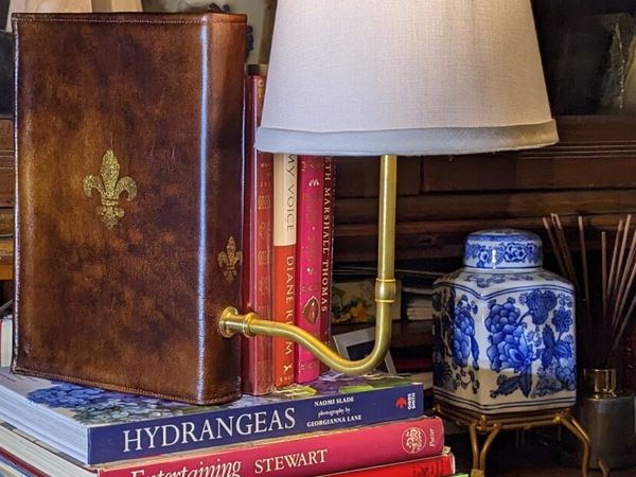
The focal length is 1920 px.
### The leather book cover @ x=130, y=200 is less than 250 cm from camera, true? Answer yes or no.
Yes.

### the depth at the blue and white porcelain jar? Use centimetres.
143

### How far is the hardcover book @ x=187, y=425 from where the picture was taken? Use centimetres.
122

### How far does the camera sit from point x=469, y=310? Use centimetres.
145

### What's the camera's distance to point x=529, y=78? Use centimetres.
121

